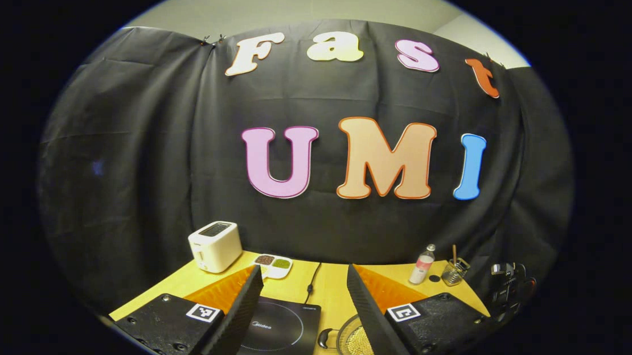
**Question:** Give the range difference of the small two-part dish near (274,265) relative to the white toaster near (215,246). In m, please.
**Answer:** about 0.111 m

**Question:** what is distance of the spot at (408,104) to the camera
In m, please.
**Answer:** about 0.550 m

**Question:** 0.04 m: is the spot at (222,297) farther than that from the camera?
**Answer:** yes

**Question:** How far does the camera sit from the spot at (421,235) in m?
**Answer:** about 0.605 m

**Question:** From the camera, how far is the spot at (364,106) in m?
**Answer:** about 0.587 m

